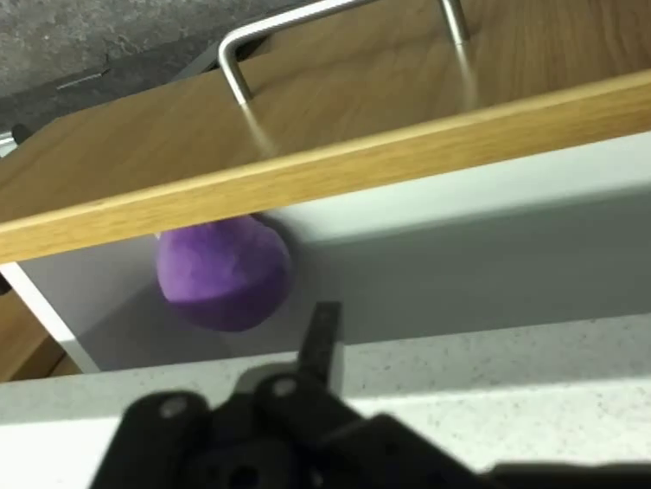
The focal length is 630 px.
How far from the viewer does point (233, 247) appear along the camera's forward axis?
1.149 feet

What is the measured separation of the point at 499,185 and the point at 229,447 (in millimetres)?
257

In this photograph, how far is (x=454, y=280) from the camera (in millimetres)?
372

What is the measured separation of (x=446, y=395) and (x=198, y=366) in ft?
0.387

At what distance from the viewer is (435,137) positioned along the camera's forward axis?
0.639 ft

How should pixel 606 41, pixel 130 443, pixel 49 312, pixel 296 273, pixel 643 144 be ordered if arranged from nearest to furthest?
pixel 130 443 < pixel 606 41 < pixel 643 144 < pixel 49 312 < pixel 296 273

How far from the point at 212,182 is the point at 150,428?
0.134 meters

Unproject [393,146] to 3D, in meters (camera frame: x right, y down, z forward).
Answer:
(0.022, -0.031, 0.201)

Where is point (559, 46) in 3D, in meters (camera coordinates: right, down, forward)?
(0.078, -0.066, 0.204)

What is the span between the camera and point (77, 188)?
0.894ft

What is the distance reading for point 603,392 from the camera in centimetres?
18.8

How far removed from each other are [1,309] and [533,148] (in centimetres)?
38.4

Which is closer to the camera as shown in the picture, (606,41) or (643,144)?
(606,41)

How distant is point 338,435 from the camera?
0.095 metres

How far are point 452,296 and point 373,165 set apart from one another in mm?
188

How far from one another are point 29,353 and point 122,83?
67.4cm

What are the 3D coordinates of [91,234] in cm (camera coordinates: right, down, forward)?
(-9.1, -0.4, 25.9)

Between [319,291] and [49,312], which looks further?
[319,291]

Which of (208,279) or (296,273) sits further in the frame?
(296,273)

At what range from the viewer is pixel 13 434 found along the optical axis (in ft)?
0.964

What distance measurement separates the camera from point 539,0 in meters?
0.252

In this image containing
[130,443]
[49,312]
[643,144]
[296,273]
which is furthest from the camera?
[296,273]

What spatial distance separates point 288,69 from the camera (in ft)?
0.996
